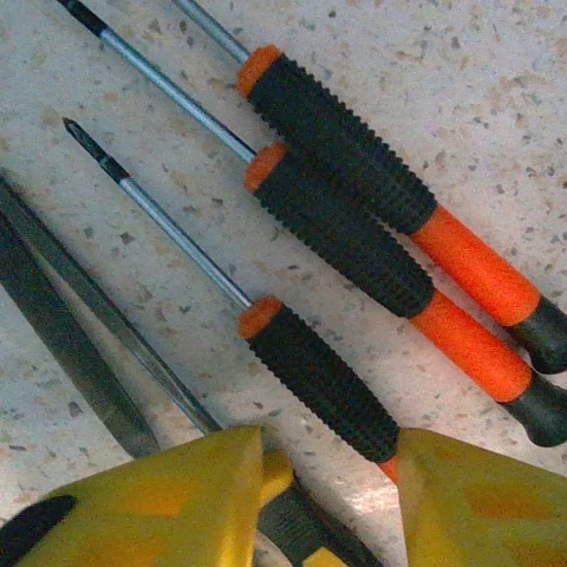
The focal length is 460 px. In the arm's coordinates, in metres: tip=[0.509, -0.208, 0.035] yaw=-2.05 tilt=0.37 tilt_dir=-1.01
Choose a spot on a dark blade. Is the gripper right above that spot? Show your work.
Dark blade: at (51, 319)
Going straight down, the gripper lands at: (321, 432)
Gap right in the image ~ -0.055 m
Gap up in the image ~ 0.026 m
Image right, in the arm's axes = (cos(yaw), sin(yaw)) = (cos(-2.05), sin(-2.05)) = (-0.461, -0.887)
Image up, in the arm's axes = (-sin(yaw), cos(yaw)) = (0.887, -0.461)
Move = gap right * image right + gap up * image up = -0.055 * (-0.461, -0.887) + 0.026 * (0.887, -0.461) = (0.048, 0.037) m
Target = tip + move = (0.509, -0.208) + (0.048, 0.037) = (0.557, -0.171) m
Distance to move = sqrt(0.048**2 + 0.037**2) = 0.061 m
Lined up (within 0.02 m)? 0.061 >= 0.02, so no
